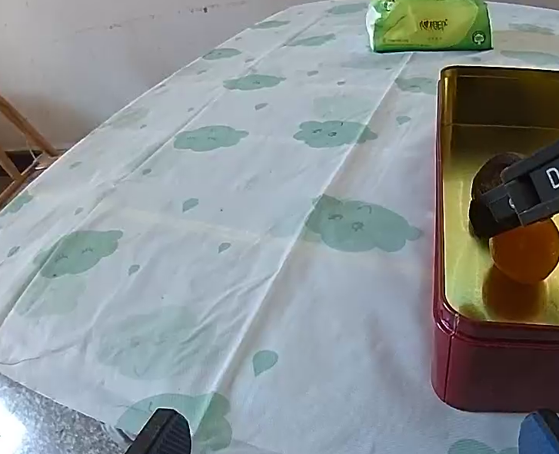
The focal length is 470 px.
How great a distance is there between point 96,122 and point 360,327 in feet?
5.42

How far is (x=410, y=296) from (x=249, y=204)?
0.13 meters

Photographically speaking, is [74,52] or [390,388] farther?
[74,52]

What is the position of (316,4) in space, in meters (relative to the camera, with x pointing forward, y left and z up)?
(0.772, -0.052, 0.394)

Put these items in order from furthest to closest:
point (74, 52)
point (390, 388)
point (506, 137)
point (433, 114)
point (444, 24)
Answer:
point (74, 52) → point (444, 24) → point (433, 114) → point (506, 137) → point (390, 388)

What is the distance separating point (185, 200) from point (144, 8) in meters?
1.16

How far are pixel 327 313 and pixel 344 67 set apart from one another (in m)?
0.33

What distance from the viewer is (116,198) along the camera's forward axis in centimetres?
34.6

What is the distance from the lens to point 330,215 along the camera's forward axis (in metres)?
0.27

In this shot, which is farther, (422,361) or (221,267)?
(221,267)

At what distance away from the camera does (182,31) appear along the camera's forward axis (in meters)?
1.23

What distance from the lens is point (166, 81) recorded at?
555mm

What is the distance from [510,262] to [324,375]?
0.317 ft

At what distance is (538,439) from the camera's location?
8.1 cm

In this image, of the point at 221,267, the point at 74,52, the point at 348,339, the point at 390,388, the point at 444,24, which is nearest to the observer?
the point at 390,388

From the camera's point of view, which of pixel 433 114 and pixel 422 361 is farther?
pixel 433 114

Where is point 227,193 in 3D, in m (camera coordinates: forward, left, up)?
(0.318, 0.035, 0.023)

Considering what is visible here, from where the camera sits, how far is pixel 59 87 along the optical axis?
160.8 centimetres

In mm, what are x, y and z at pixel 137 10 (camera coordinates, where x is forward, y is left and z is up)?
(1256, 435, 642)

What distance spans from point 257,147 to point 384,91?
0.437ft

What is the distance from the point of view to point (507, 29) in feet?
1.75

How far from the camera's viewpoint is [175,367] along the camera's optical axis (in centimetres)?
21.0

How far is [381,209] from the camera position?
270 millimetres
